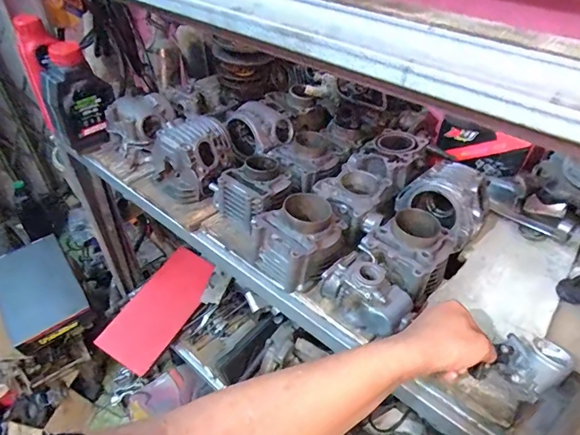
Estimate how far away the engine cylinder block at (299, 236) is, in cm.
59.6
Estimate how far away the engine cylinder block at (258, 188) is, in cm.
67.4
